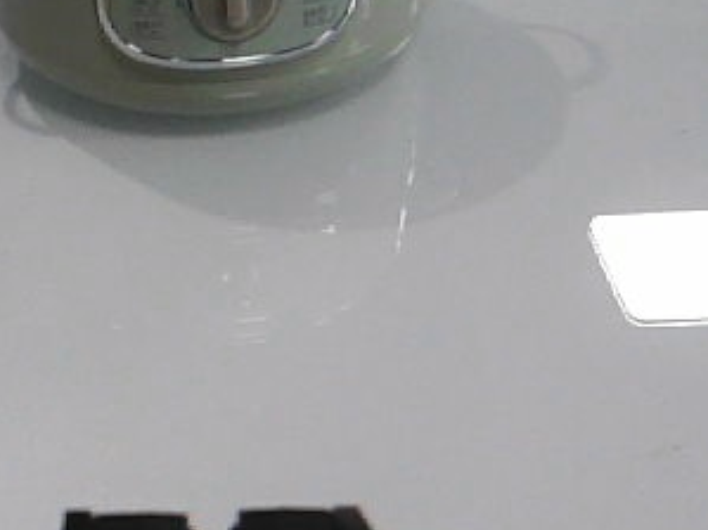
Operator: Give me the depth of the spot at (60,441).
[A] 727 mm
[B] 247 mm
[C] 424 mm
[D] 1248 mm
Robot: C
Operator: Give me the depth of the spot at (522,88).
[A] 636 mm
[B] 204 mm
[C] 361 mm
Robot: A
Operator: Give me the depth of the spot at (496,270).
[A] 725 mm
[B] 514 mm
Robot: B
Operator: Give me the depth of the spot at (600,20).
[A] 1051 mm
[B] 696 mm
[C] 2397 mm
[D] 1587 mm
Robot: B
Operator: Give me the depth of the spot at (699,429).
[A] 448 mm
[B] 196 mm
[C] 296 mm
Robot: A
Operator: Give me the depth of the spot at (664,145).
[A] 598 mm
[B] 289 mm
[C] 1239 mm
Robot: A
